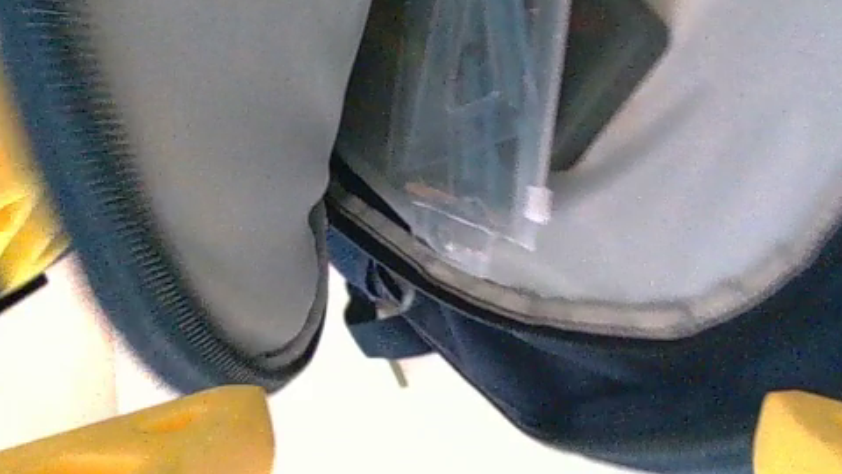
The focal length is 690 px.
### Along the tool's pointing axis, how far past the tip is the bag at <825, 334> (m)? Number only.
0.077

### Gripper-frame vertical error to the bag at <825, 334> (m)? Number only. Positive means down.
0.048

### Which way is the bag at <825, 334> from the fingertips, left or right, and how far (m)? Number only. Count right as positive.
0.084

